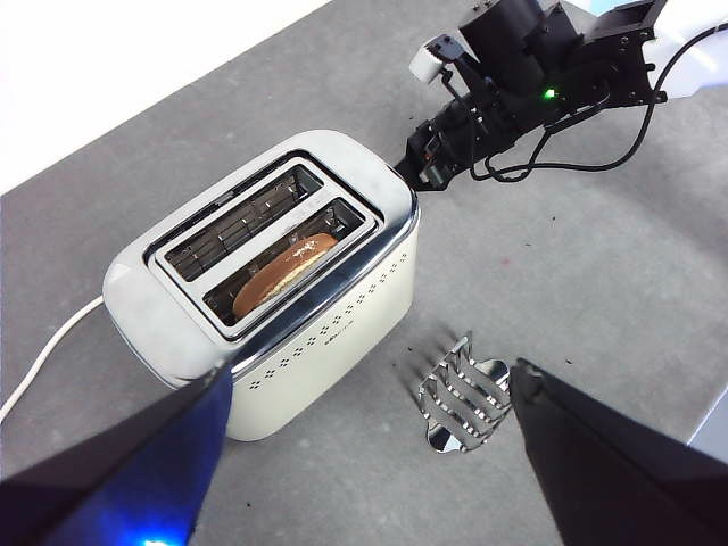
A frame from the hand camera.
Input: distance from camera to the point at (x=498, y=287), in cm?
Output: The point at (x=498, y=287) sits about 59.0 cm away.
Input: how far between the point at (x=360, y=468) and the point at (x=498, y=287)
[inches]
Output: About 9.8 in, straight-line.
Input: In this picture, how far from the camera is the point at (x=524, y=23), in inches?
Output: The camera is 16.7 in from the point at (x=524, y=23).
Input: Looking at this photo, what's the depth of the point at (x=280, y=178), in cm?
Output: The point at (x=280, y=178) sits about 45.4 cm away.
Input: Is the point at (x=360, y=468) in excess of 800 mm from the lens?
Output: No
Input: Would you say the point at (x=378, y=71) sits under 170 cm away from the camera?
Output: Yes
